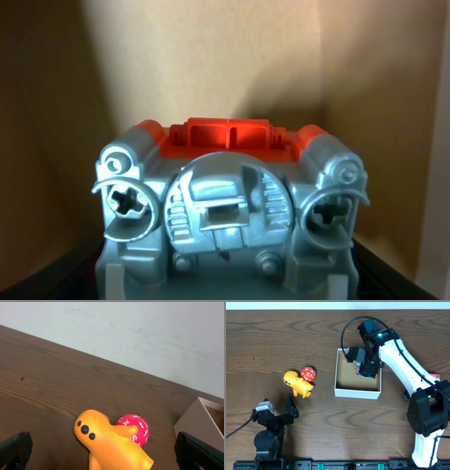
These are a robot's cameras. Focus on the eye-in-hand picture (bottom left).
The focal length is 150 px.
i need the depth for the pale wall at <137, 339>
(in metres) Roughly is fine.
From the viewpoint of this photo, the pale wall at <137, 339> is 0.56 m away.
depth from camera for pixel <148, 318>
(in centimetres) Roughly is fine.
The camera is separated from pixel <148, 318> by 52 cm.
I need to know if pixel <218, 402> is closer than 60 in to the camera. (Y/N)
Y
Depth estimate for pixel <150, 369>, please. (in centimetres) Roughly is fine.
Pixel <150, 369> appears at a camera distance of 63 cm.
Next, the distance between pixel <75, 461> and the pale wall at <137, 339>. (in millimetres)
The estimated distance from the pale wall at <137, 339> to pixel <75, 461> is 460 mm.
